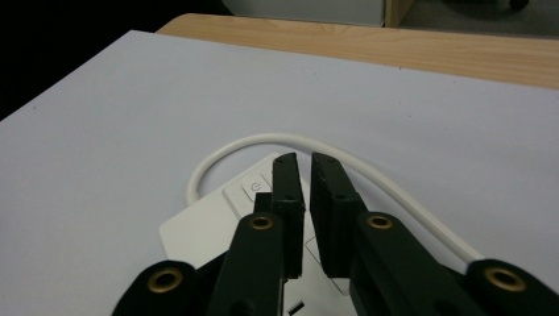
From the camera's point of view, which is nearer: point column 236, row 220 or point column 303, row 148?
point column 236, row 220
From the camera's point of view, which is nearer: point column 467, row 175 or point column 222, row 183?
point column 467, row 175
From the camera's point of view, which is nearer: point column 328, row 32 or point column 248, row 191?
point column 248, row 191
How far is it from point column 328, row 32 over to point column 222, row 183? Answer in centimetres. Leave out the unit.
24.2
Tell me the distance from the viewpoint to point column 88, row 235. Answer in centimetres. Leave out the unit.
20.4
